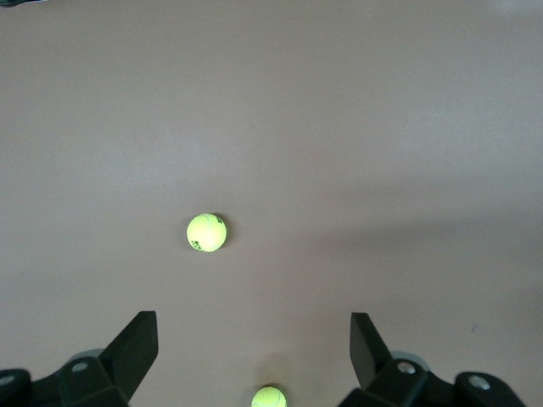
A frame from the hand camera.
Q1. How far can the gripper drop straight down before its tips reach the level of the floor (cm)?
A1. approximately 45.2 cm

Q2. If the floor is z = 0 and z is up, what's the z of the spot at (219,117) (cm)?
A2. approximately 0.0 cm

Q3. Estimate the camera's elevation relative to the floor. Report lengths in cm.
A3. approximately 60.9 cm

